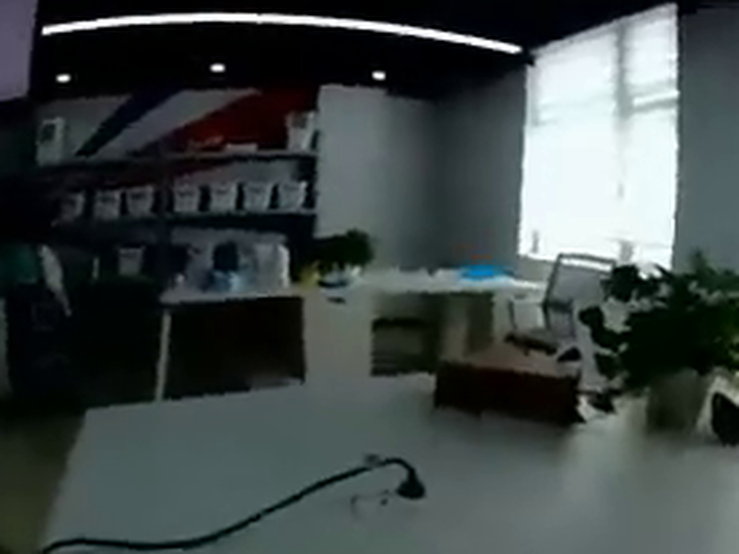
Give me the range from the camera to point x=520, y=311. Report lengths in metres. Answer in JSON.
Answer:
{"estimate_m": 3.483}
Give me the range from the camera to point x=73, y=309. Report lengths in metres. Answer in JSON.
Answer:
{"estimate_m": 5.421}
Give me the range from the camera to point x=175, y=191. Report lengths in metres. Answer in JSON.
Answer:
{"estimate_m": 5.851}
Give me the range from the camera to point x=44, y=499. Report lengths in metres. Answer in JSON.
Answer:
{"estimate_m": 2.394}
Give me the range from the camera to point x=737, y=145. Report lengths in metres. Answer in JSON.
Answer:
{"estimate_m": 2.516}
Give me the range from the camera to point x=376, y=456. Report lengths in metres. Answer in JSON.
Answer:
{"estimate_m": 0.916}
